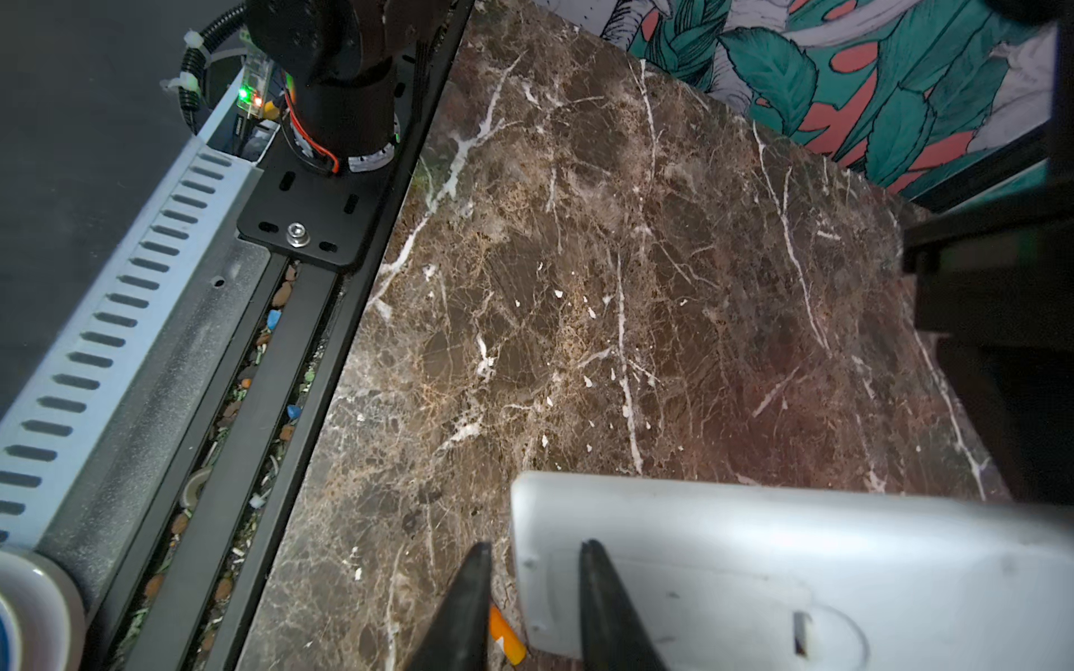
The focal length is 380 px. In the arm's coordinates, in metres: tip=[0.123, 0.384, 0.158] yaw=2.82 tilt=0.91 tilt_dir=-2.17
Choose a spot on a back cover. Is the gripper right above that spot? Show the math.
Back cover: at (726, 615)
Spot straight below the gripper: (516, 558)
Gap right in the picture ≈ 0.042 m
Gap up in the picture ≈ -0.010 m
Picture right, in the arm's axes = (cos(yaw), sin(yaw)) = (cos(2.82), sin(2.82)) = (-0.949, 0.316)
Picture up, in the arm's axes = (-sin(yaw), cos(yaw)) = (-0.316, -0.949)
Move = gap right × picture right + gap up × picture up = 0.042 × (-0.949, 0.316) + (-0.010) × (-0.316, -0.949) = (-0.037, 0.023) m
New position = tip + move = (0.123, 0.384) + (-0.037, 0.023) = (0.086, 0.407) m
Distance to move = √((-0.037)² + 0.023²) = 0.044 m
Lined up (within 0.02 m)? 0.044 ≥ 0.02, so no
